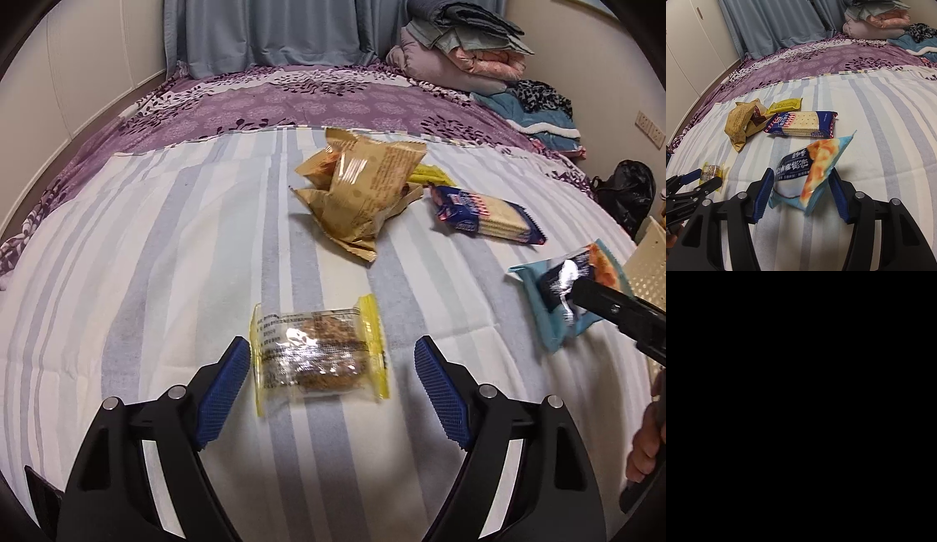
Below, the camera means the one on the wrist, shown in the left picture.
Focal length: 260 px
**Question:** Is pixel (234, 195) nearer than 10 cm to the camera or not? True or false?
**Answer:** false

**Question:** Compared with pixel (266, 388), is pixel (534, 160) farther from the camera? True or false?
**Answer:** true

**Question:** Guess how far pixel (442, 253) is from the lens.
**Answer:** Somewhere near 18.8 cm.

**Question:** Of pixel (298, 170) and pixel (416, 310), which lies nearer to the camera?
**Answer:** Going with pixel (416, 310).

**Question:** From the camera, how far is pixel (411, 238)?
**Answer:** 19.7 cm or so.

